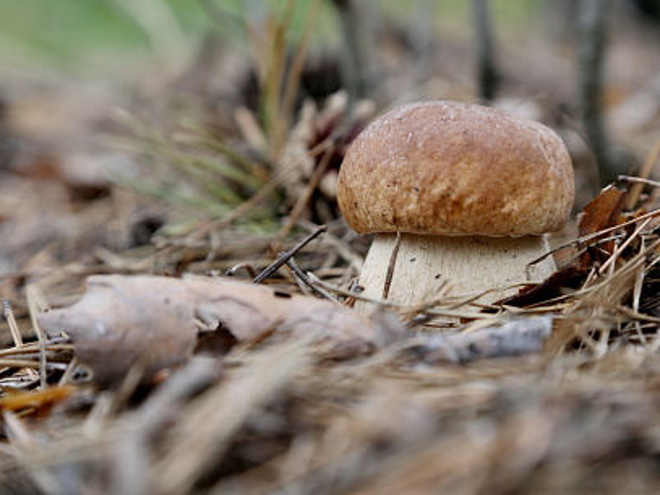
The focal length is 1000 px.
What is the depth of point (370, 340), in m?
0.238
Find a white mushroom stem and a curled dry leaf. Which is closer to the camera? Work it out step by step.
White mushroom stem: at (451, 266), depth ≈ 29.5 cm
Curled dry leaf: at (188, 309), depth ≈ 24.3 cm
Comparison: 24.3 < 29.5
Answer: curled dry leaf
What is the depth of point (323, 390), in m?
0.218
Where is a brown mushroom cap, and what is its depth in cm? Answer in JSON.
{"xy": [456, 174], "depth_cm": 27.6}
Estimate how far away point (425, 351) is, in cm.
23.6
